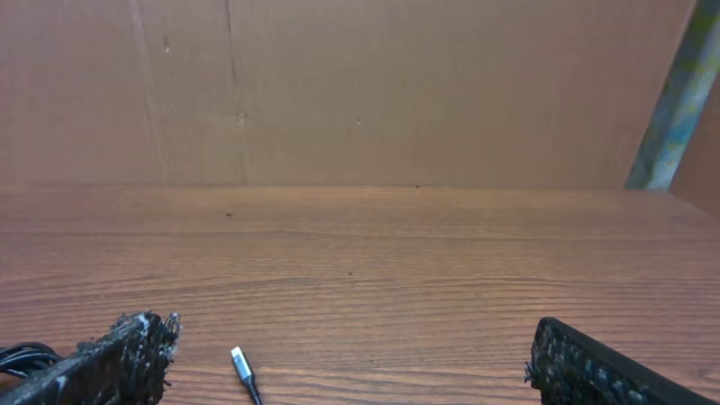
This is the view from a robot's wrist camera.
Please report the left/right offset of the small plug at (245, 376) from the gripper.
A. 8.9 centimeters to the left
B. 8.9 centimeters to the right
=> A.
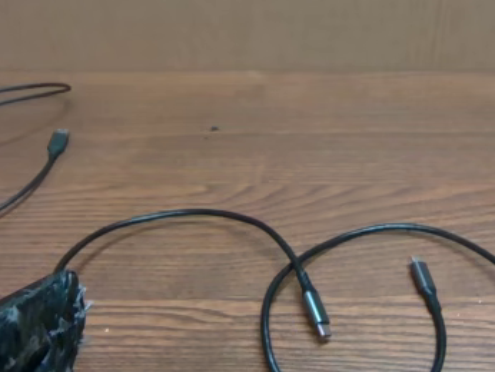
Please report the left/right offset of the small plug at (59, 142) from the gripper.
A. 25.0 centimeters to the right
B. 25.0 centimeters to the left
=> B.
